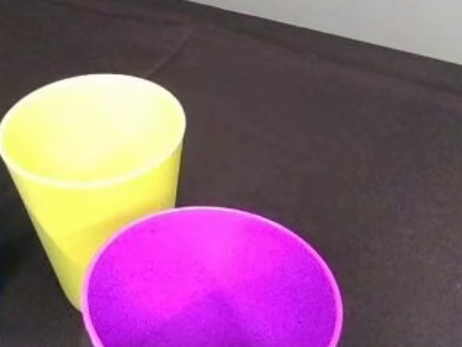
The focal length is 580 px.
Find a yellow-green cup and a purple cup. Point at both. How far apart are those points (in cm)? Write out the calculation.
Yellow-green cup: at (94, 159), depth ≈ 23.4 cm
Purple cup: at (209, 318), depth ≈ 17.2 cm
Gap in the image plane ≈ 6.3 cm
Depth gap = 23.4 - 17.2 = 6.2 cm
Straight-line distance = √(gap in the image plane² + depth gap²) = √(6.3² + 6.2²) = 8.8 cm
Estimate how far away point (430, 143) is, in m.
0.308
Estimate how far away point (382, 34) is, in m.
0.656
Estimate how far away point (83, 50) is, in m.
0.404
